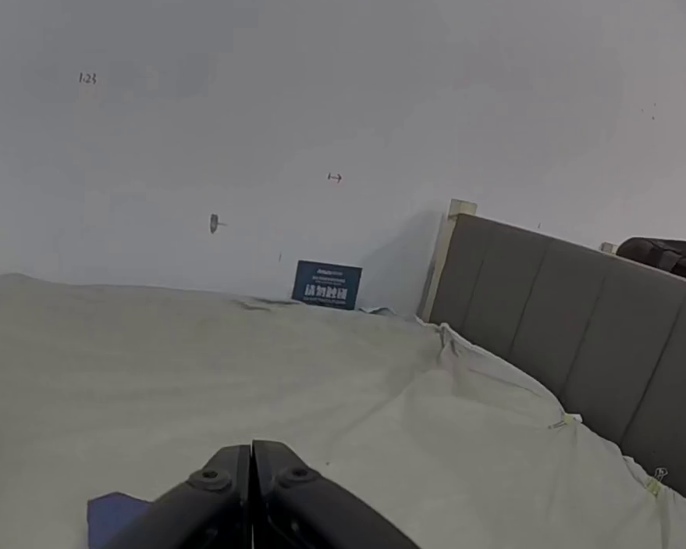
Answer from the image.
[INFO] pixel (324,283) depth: 1129 millimeters.
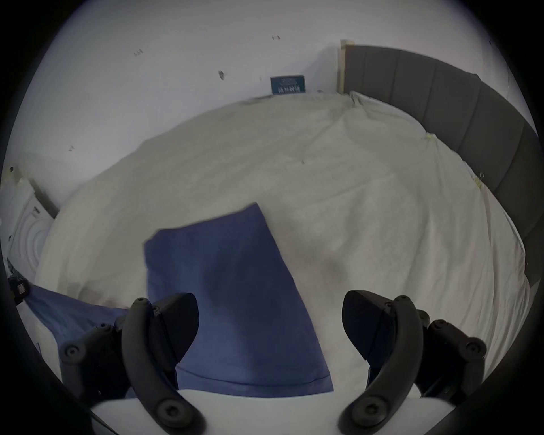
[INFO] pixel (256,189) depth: 230 millimeters.
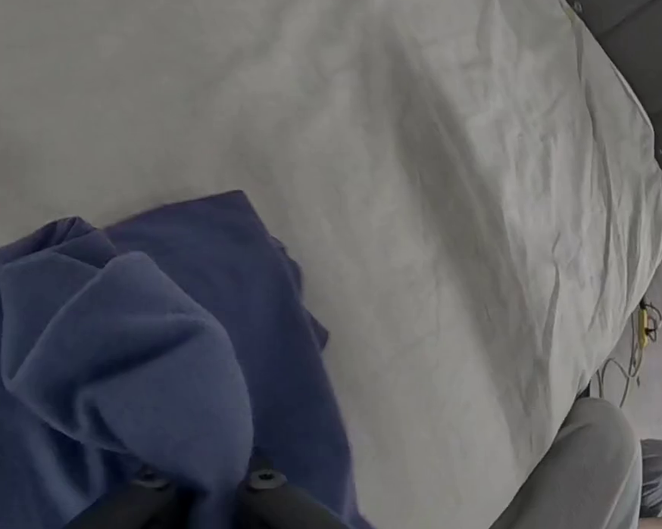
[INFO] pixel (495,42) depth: 447 millimeters.
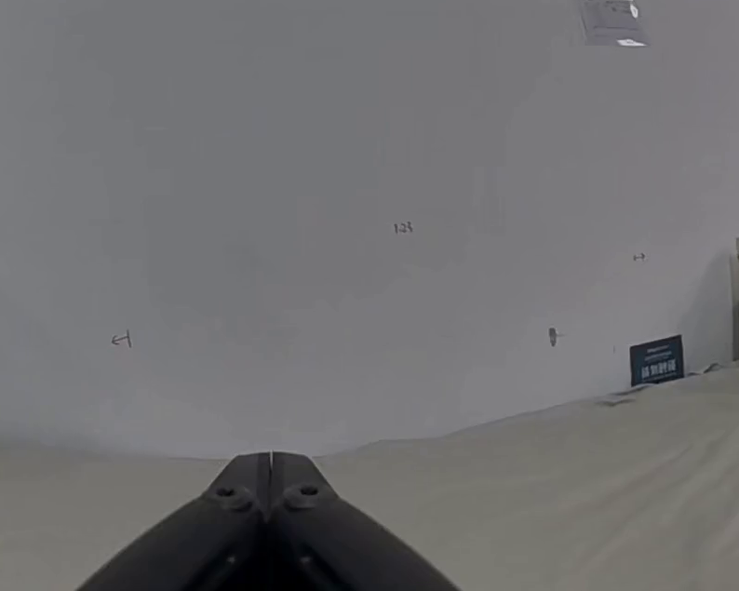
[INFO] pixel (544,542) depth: 612 millimeters.
